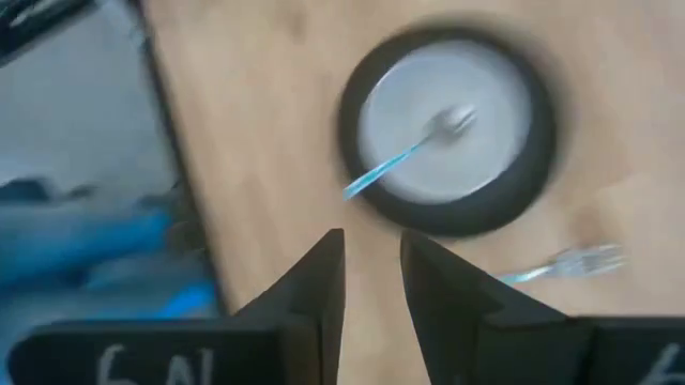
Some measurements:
farther object (the surface at (x=608, y=66) | the surface at (x=563, y=332)): surface at (x=608, y=66)
the surface at (x=134, y=128) vs the surface at (x=683, y=255) farther: surface at (x=134, y=128)
3D dist the surface at (x=85, y=55) to the surface at (x=534, y=176) (cm): 70.1
the surface at (x=415, y=285) depth estimate (cm): 9.1
the surface at (x=563, y=332)–the surface at (x=134, y=128) distance (cm): 63.2
